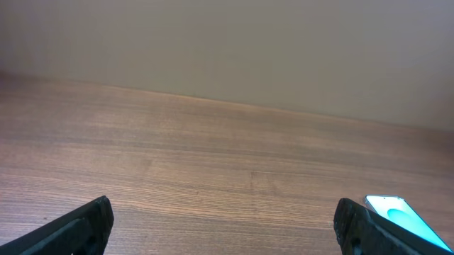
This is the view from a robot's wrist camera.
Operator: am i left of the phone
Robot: Yep
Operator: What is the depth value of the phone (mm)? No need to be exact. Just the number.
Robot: 352
